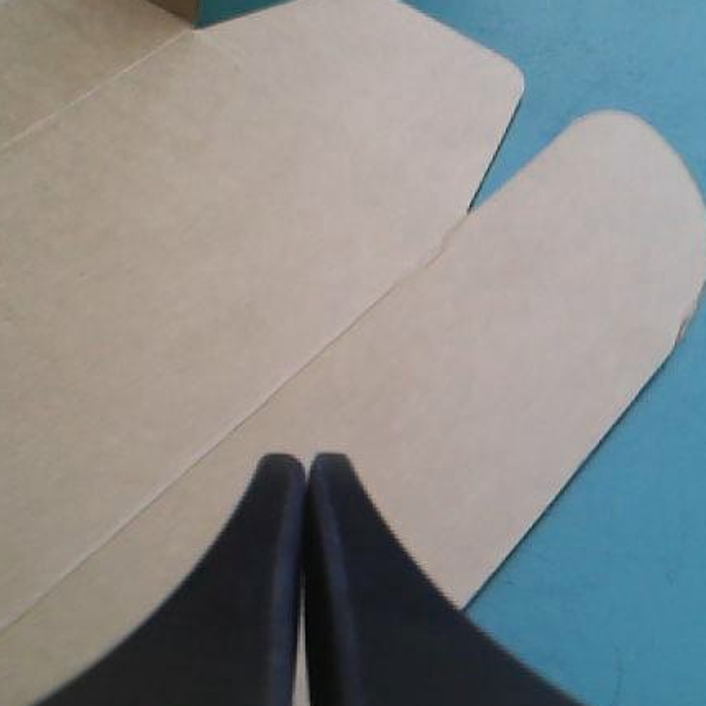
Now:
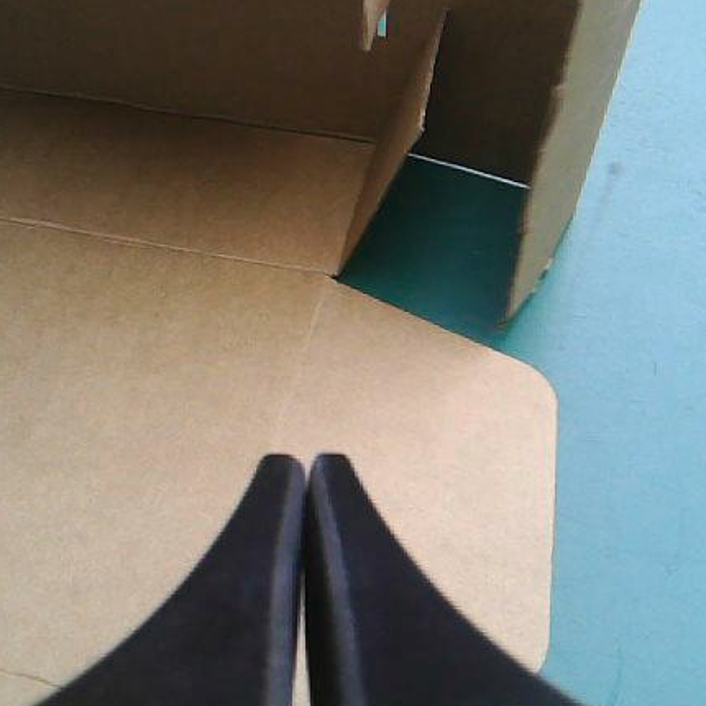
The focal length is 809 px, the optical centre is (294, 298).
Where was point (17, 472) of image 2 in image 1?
[11, 474]
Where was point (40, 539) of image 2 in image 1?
[36, 544]
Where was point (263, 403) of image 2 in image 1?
[261, 400]
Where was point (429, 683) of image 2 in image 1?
on the gripper
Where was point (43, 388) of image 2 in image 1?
[36, 385]
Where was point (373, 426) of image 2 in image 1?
[373, 424]
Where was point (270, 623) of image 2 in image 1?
on the gripper
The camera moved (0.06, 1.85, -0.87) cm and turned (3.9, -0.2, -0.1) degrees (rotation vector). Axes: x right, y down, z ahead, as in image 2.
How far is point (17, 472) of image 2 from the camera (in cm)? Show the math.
Same point in image 1: (11, 474)
Lens distortion: small
Corrected for the turn = (11, 474) rotated by (-3.9, 0.2, 0.1) degrees = (9, 532)
Parallax in y = 532 − 472 = 60 px
Pixels from centre = 532 − 298 = 234 px
Depth = (focal length × move down − pixels from centre × move ahead) ÷ parallax = (809 × 1.85 − 234 × (-0.87)) ÷ 60 = (1496.65 − (-203.58)) ÷ 60 = 1700.23 ÷ 60 = 28.3 cm
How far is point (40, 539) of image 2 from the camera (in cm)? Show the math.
Same point in image 1: (36, 544)
Lens distortion: small
Corrected for the turn = (36, 544) rotated by (-3.9, 0.2, 0.1) degrees = (33, 605)
Parallax in y = 605 − 539 = 66 px
Pixels from centre = 605 − 298 = 307 px
Depth = (focal length × move down − pixels from centre × move ahead) ÷ parallax = (809 × 1.85 − 307 × (-0.87)) ÷ 66 = (1496.65 − (-267.09)) ÷ 66 = 1763.74 ÷ 66 = 26.7 cm
